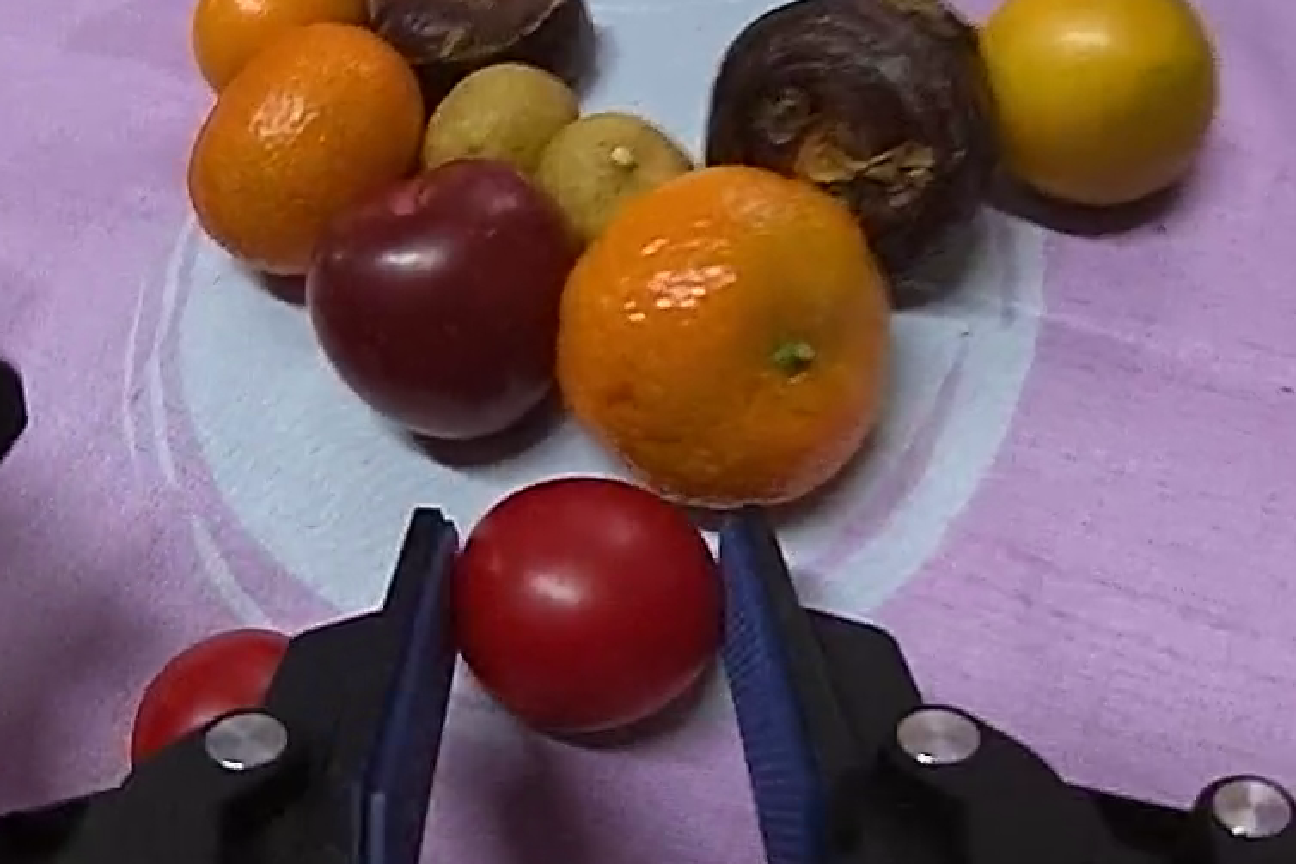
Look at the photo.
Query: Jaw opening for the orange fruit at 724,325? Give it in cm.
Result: 4.0 centimeters
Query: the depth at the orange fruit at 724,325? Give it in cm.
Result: 11.8 centimeters
